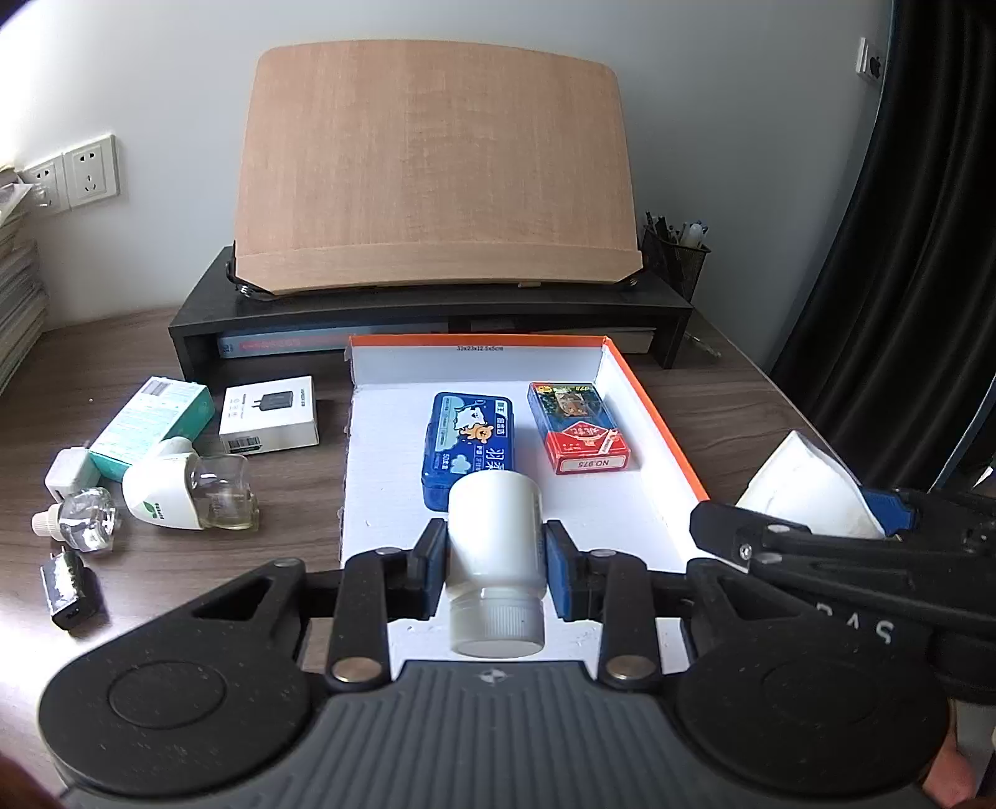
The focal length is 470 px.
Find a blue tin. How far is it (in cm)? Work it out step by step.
Position in the image: (470, 445)
Edges: (424, 452), (512, 452)
Apparent span = 512 - 424 = 88 px
Physical span ≈ 5.8 cm
Depth = focal length × physical span / apparent span = 470 × 5.8 / 88 = 31.0 cm
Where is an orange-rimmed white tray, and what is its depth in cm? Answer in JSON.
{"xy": [660, 430], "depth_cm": 32.5}
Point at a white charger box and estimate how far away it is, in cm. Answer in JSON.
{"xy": [269, 414], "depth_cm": 32.4}
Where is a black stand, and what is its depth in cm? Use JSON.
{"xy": [436, 318], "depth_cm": 38.7}
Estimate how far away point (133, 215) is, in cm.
40.4
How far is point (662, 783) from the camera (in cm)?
3.8
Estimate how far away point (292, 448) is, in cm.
33.5
